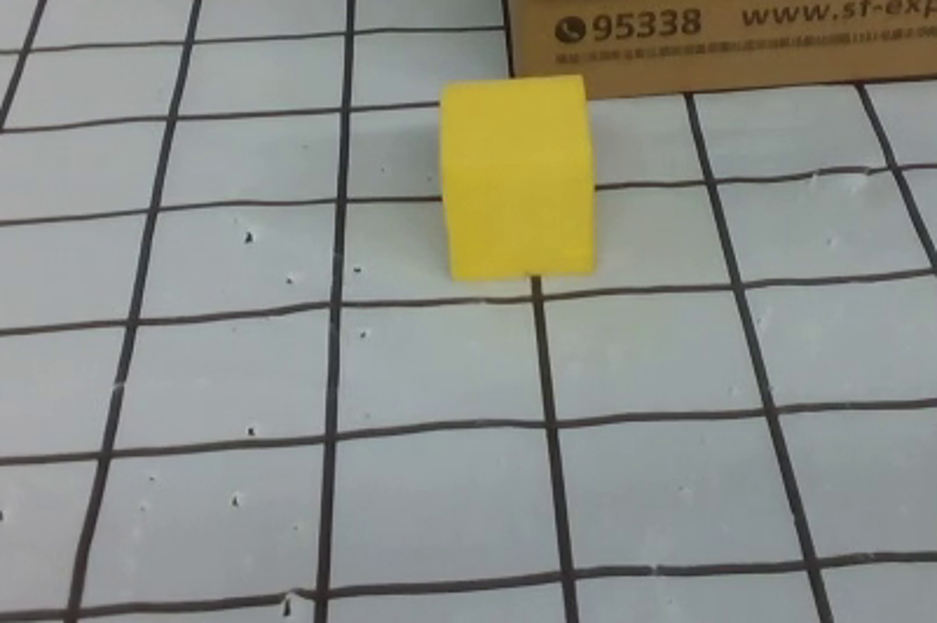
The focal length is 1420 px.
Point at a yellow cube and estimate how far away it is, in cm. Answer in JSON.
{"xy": [518, 176], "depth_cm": 33.0}
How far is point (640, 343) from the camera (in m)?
0.333
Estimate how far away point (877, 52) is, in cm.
40.1
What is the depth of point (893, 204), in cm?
36.8
